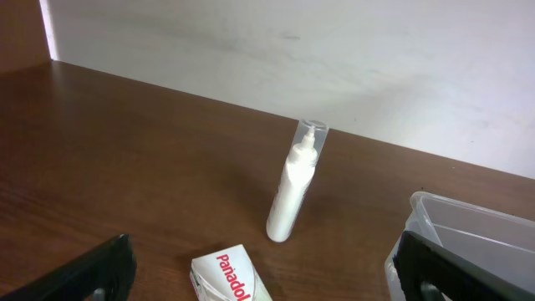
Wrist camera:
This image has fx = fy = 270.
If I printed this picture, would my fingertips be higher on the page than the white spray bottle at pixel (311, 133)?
no
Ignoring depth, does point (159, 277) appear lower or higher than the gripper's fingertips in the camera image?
lower
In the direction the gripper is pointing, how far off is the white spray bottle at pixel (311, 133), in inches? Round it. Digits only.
7
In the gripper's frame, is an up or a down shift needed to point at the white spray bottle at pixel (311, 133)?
down
